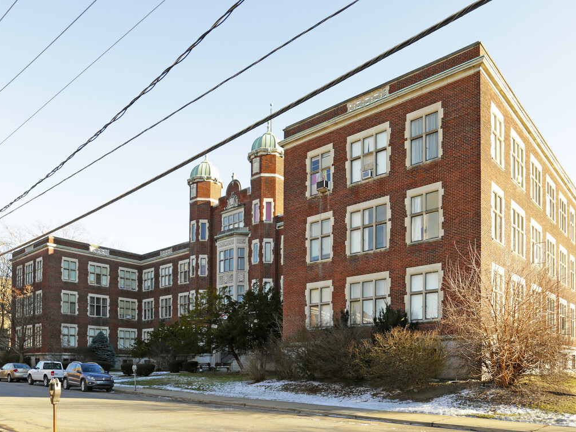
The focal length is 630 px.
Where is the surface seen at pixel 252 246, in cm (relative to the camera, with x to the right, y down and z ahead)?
(-287, 248, 5110)

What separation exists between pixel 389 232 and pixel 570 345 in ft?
29.3

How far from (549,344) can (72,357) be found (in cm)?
4991

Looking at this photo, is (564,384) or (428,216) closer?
(564,384)

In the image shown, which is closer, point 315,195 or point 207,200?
point 315,195

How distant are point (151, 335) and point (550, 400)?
32.8 m

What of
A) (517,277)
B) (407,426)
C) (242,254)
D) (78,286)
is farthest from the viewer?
(78,286)

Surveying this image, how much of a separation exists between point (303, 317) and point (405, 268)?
278 inches

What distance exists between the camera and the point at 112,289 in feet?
219

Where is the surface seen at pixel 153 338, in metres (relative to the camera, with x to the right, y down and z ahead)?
(-9.98, 9.07, 46.68)

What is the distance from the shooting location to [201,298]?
137 ft

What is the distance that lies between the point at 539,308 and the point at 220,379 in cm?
1947

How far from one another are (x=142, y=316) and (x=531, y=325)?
5405 centimetres

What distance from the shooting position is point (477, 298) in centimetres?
2398

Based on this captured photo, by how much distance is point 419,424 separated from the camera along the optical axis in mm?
17568

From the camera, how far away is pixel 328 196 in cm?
3270

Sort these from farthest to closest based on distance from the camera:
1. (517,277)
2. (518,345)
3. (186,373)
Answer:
(186,373) → (517,277) → (518,345)

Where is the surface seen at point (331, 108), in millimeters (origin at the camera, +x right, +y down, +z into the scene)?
(2295, -5687, 33195)

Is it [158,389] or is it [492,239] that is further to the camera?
[158,389]

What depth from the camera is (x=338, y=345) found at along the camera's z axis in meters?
26.4

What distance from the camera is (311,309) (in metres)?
32.7

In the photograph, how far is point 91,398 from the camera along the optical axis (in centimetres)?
2627

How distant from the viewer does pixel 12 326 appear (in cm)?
6411
